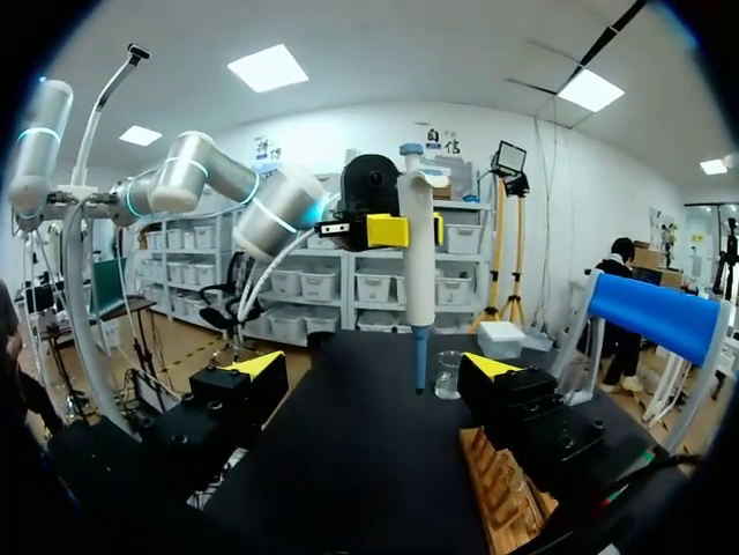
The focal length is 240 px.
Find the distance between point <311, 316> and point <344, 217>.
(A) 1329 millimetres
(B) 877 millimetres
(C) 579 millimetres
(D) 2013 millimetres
D
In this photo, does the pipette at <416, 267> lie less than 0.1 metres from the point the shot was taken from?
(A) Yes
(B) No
B
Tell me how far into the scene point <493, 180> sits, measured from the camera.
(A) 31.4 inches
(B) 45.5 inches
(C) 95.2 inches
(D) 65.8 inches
D
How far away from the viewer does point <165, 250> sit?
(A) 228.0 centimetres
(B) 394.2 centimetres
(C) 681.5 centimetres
A
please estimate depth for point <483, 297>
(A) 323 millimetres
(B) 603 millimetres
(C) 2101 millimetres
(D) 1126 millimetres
C
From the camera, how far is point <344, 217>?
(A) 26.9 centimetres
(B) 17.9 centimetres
A
